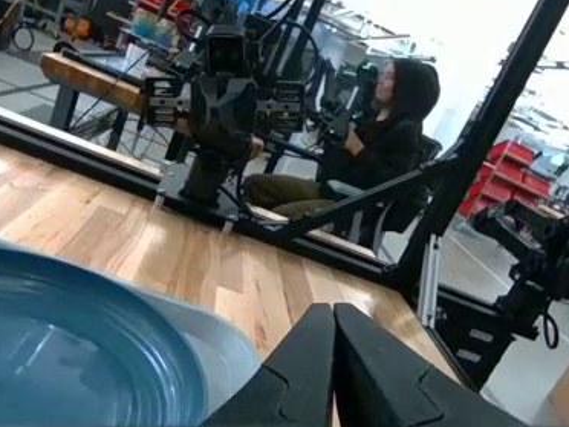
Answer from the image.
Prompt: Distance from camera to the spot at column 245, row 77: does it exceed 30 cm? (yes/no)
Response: yes

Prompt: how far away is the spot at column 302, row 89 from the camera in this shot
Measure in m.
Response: The spot at column 302, row 89 sits about 0.590 m away.

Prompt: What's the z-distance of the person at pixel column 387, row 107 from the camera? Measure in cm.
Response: I'd estimate 206.3 cm.

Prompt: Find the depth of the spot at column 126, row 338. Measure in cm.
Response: 39.3 cm or so.

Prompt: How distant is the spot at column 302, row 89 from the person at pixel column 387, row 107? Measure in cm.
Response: That's roughly 155.4 cm.

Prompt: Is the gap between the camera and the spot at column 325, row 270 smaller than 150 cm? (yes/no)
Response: yes

